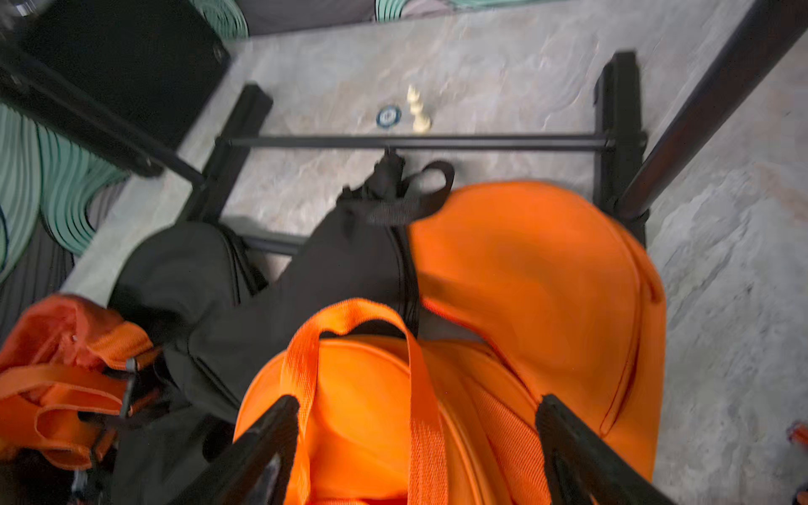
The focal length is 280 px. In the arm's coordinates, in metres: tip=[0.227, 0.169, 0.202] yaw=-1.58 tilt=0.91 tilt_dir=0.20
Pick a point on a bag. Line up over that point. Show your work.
Bag: at (416, 416)
Spot straight below the gripper: (456, 397)
Error right in the image ~ -0.020 m
Error up in the image ~ -0.009 m
Image right, in the arm's axes = (cos(yaw), sin(yaw)) = (cos(-1.58), sin(-1.58)) = (-0.009, -1.000)
Image up, in the arm's axes = (-sin(yaw), cos(yaw)) = (1.000, -0.009)
Move = error right * image right + error up * image up = -0.020 * (-0.009, -1.000) + (-0.009) * (1.000, -0.009) = (-0.009, 0.020) m
Target = tip + move = (0.227, 0.169) + (-0.009, 0.020) = (0.218, 0.189) m
Distance to move = sqrt((-0.009)**2 + 0.020**2) = 0.022 m
Lined up before moving (within 0.02 m)? 0.022 >= 0.02, so no
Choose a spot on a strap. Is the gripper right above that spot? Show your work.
Strap: at (343, 316)
Spot straight below the gripper: (456, 397)
Error right in the image ~ -0.080 m
Error up in the image ~ 0.052 m
Image right, in the arm's axes = (cos(yaw), sin(yaw)) = (cos(-1.58), sin(-1.58)) = (-0.009, -1.000)
Image up, in the arm's axes = (-sin(yaw), cos(yaw)) = (1.000, -0.009)
Move = error right * image right + error up * image up = -0.080 * (-0.009, -1.000) + 0.052 * (1.000, -0.009) = (0.053, 0.080) m
Target = tip + move = (0.227, 0.169) + (0.053, 0.080) = (0.280, 0.249) m
Distance to move = sqrt(0.053**2 + 0.080**2) = 0.096 m
Lined up (within 0.02 m)? 0.096 >= 0.02, so no
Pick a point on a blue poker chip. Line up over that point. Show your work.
Blue poker chip: at (388, 116)
Spot straight below the gripper: (456, 397)
Error right in the image ~ -0.092 m
Error up in the image ~ 0.362 m
Image right, in the arm's axes = (cos(yaw), sin(yaw)) = (cos(-1.58), sin(-1.58)) = (-0.009, -1.000)
Image up, in the arm's axes = (-sin(yaw), cos(yaw)) = (1.000, -0.009)
Move = error right * image right + error up * image up = -0.092 * (-0.009, -1.000) + 0.362 * (1.000, -0.009) = (0.363, 0.089) m
Target = tip + move = (0.227, 0.169) + (0.363, 0.089) = (0.590, 0.258) m
Distance to move = sqrt(0.363**2 + 0.089**2) = 0.374 m
Lined up before moving (within 0.02 m)? 0.374 >= 0.02, so no
